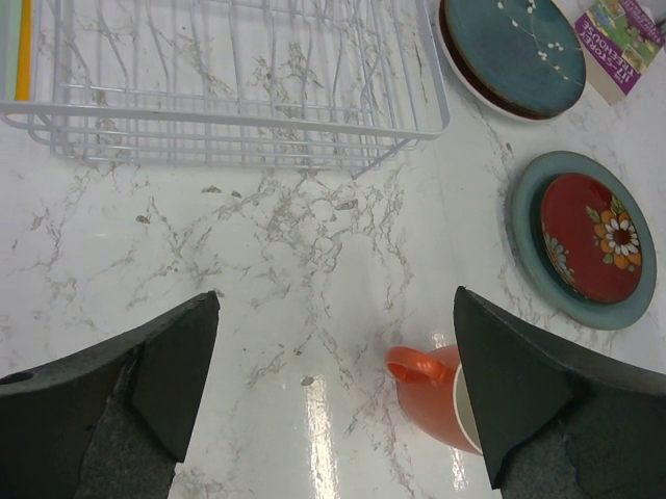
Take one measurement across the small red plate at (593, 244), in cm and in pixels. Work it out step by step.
Actual size ~ 15.8 cm
Edges: (559, 177), (621, 300)
Size in pixels = sqrt((621 - 559)**2 + (300 - 177)**2) = 138 px
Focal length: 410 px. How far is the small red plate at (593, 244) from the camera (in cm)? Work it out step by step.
Distance from the camera = focal length * actual size / size in pixels = 410 * 15.8 / 138 = 46.9 cm
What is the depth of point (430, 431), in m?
0.32
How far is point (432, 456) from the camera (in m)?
0.36
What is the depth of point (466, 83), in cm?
46.5
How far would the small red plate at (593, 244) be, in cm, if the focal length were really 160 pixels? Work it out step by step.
Distance from the camera = focal length * actual size / size in pixels = 160 * 15.8 / 138 = 18.3 cm
